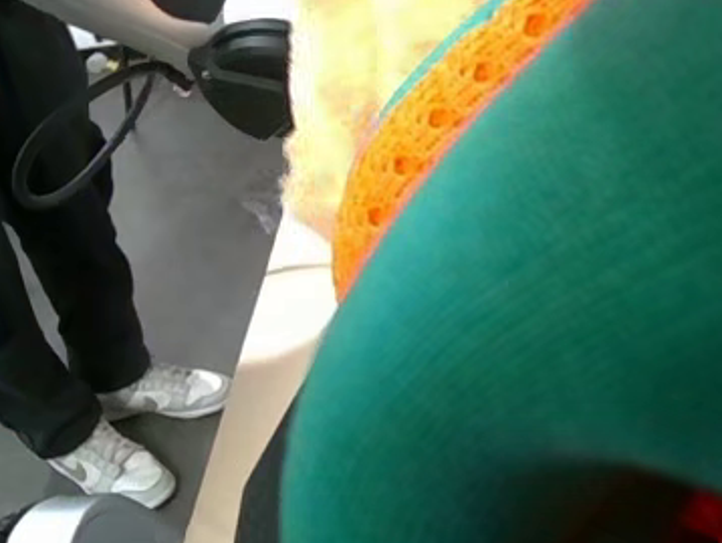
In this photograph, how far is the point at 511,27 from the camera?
7.0 centimetres

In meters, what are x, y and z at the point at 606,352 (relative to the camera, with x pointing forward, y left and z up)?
(0.051, -0.016, -0.005)

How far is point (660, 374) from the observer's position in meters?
0.051

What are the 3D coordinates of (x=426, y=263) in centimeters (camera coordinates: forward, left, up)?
(5.5, -0.5, 0.1)

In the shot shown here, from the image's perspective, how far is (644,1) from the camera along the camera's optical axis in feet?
0.162

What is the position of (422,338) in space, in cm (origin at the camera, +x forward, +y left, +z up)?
(5.5, -0.4, -0.5)

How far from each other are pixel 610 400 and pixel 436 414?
0.038ft

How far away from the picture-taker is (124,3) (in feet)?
0.919

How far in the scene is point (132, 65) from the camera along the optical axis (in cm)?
31.7

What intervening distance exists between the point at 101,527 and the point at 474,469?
1.175 ft

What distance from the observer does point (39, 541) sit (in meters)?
0.356

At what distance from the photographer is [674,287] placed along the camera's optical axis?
0.162 feet

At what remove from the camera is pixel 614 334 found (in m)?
0.051

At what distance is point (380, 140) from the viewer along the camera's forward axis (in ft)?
0.255

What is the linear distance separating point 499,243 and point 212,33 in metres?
0.262
